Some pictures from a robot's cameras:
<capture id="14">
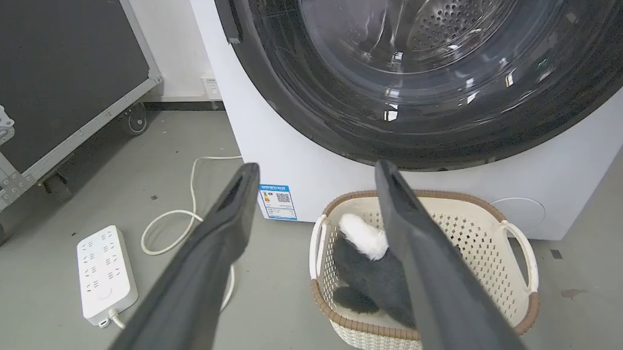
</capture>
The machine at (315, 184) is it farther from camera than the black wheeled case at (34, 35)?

No.

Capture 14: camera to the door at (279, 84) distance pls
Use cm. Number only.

39.7

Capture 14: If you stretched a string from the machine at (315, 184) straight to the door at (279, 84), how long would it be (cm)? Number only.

22.5

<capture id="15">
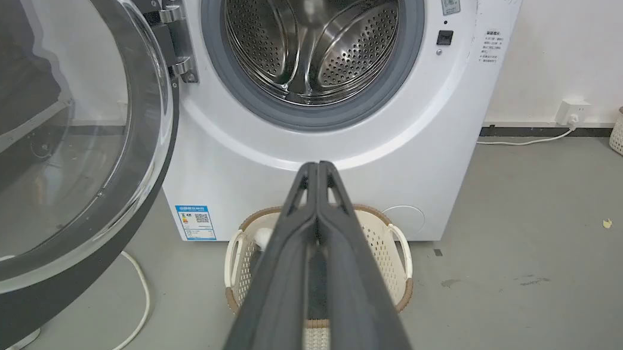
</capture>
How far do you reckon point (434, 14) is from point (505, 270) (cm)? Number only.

57.4

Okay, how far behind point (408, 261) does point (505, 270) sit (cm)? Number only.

17.0

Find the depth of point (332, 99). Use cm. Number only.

50.8

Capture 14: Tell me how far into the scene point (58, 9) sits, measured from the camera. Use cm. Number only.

74.7

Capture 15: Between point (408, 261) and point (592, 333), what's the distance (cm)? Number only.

42.1

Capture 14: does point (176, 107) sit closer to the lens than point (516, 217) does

No.

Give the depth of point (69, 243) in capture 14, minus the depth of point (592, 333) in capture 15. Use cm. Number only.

23.5

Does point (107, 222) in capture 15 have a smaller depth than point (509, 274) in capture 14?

Yes.

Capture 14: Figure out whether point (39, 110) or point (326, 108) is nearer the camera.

point (326, 108)

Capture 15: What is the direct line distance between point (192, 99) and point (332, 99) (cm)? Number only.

24.0

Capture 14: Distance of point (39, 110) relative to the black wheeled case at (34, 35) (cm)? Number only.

18.9

